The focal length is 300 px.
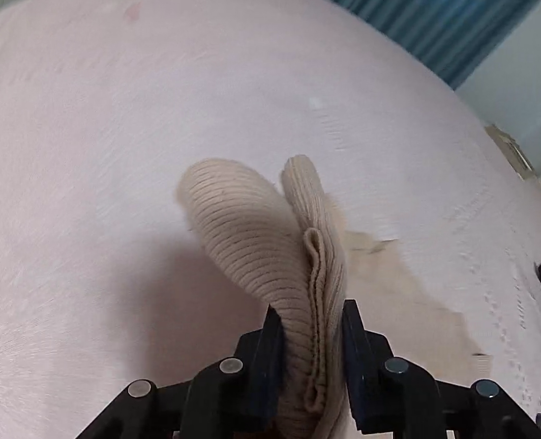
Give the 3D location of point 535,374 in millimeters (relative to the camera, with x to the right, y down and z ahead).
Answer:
(503, 302, 360)

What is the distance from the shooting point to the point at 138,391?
0.065 metres

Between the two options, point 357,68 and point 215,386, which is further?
point 357,68

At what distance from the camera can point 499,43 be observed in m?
1.357

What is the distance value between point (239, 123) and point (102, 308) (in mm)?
267

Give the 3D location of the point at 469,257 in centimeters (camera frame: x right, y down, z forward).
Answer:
(34.3, 6.4, 44.3)

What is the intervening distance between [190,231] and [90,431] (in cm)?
21.4

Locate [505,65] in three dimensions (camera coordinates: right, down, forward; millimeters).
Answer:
(1584, -1122, 1442)

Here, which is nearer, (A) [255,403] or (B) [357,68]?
(A) [255,403]

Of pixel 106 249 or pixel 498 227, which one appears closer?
pixel 106 249

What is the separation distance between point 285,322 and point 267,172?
254 mm

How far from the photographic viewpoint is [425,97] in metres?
0.872

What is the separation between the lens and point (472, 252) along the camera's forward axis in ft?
1.500

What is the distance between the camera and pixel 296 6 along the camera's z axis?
840 mm

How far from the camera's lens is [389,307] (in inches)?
11.54

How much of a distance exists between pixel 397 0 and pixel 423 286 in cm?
197.9

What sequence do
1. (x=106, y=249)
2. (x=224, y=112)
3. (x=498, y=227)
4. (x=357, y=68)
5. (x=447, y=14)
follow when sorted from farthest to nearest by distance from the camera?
(x=447, y=14) > (x=357, y=68) > (x=498, y=227) > (x=224, y=112) > (x=106, y=249)

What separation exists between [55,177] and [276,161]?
244 mm

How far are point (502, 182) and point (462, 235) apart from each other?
587 mm

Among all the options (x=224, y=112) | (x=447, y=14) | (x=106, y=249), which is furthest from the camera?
(x=447, y=14)

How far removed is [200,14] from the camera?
51.8 centimetres

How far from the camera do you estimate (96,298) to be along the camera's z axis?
0.193 m

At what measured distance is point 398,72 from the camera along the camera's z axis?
2.875 feet
